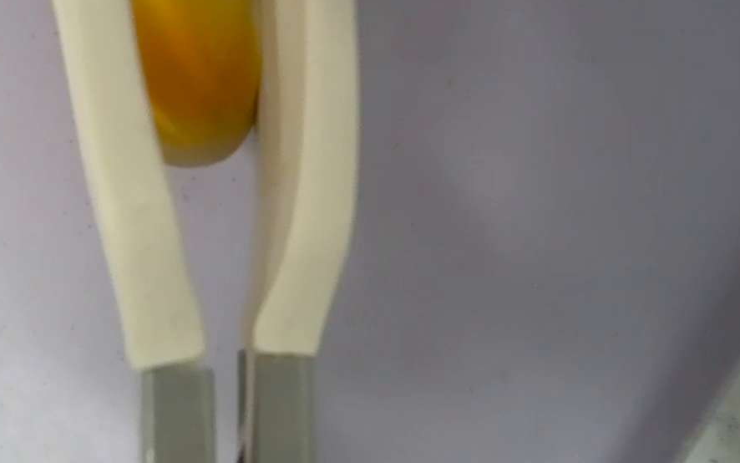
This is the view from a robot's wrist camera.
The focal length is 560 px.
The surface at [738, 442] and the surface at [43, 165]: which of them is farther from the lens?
The surface at [738, 442]
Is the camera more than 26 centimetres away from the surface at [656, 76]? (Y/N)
N
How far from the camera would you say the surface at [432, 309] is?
14.0 centimetres
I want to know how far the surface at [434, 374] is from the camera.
14.3 centimetres
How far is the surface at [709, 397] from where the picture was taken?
15.9 centimetres
